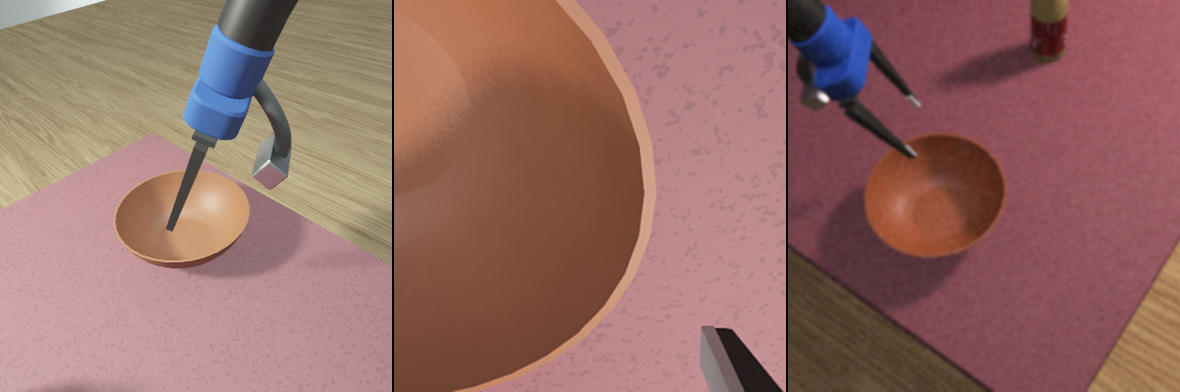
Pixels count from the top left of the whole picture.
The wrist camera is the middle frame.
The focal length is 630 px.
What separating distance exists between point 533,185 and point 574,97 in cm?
4.4

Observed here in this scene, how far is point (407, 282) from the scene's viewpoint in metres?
0.232

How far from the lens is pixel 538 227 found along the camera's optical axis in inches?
8.40

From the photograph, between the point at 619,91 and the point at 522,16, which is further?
the point at 522,16

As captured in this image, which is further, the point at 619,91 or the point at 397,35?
the point at 397,35

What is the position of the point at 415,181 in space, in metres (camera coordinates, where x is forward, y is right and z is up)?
(0.222, -0.062, 0.005)

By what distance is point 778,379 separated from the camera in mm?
323

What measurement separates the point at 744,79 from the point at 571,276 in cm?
8.5

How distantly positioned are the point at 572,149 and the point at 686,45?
4.9 cm

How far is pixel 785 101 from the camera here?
0.214 meters

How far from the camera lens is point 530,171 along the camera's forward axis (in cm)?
20.9

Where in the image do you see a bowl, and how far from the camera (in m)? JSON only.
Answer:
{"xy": [419, 187], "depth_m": 0.224}

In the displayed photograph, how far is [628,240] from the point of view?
0.584ft

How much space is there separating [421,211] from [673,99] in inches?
3.87

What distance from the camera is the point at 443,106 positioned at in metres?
0.203

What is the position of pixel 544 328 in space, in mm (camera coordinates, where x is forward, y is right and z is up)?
(209, -15, -44)

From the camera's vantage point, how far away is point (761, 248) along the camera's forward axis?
260 millimetres
